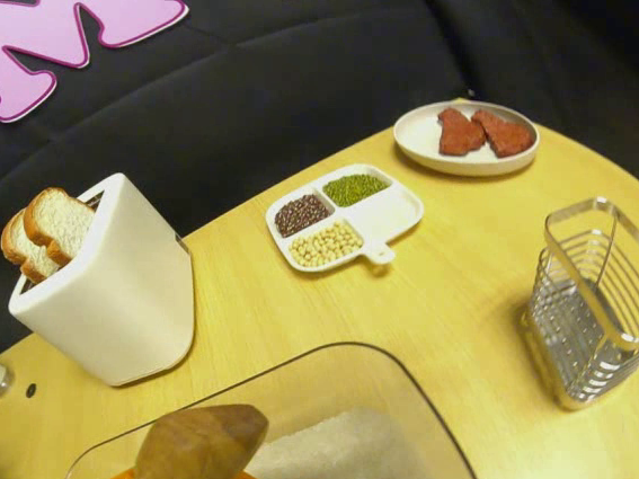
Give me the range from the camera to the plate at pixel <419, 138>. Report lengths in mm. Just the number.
523
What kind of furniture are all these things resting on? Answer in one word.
Table
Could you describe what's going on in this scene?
Several kitchen-like items are spread over a light tabletop in front of a black backdrop. There is a white container with bread slices, a sectioned dish of beans, a dish with reddish-brown pieces and a shiny metal basket. A clear-sided container with a brown wooden-looking object is in the foreground.
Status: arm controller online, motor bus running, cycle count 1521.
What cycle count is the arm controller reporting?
1521 cycles
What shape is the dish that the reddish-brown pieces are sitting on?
It is a shallow oval.
